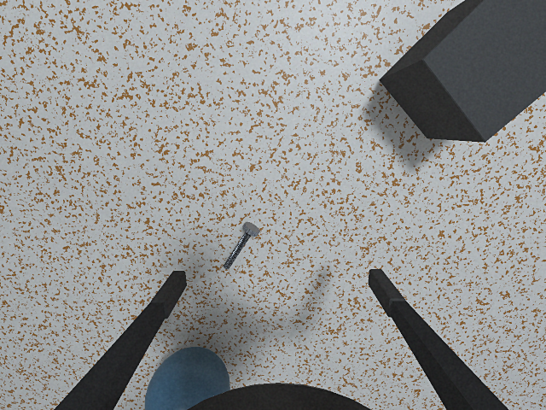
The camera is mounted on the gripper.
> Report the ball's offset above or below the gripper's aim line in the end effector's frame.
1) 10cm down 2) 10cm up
1
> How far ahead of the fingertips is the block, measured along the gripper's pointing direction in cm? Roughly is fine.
1cm
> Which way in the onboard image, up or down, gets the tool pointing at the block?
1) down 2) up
2
